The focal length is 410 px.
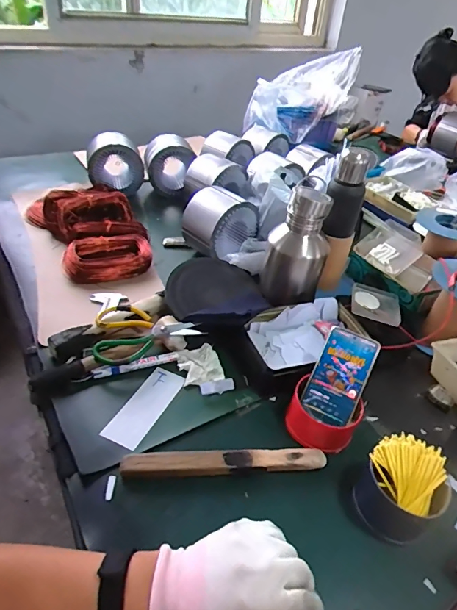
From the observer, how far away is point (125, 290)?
89.0 cm

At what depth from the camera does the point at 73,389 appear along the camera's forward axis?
25.71 inches

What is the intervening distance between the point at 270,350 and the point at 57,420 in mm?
357

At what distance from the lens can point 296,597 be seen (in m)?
0.312

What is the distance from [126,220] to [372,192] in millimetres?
715

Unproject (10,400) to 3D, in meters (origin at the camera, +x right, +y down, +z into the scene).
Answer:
(-0.801, 0.350, 1.502)

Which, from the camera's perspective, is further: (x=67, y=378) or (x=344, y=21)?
(x=344, y=21)

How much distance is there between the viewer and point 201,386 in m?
0.666

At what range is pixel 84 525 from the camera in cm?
50.2

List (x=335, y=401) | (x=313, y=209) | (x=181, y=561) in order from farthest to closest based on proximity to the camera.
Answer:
(x=313, y=209)
(x=335, y=401)
(x=181, y=561)

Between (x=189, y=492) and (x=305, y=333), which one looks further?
(x=305, y=333)

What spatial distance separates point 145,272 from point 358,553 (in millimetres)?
675

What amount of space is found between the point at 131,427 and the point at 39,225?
720mm

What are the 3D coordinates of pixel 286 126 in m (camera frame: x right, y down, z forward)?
(0.208, -0.638, 1.456)

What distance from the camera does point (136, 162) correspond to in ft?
3.936

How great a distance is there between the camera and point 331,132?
1.493m

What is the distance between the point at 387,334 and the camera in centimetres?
79.5

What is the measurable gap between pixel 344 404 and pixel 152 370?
0.320 metres

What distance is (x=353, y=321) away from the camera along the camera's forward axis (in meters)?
0.793

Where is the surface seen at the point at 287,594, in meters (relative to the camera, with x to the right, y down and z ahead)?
(0.045, 0.221, 0.312)

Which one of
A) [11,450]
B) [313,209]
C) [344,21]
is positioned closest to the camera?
[313,209]

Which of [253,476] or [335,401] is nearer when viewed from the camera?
[253,476]

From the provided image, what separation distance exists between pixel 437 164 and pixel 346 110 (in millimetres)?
362
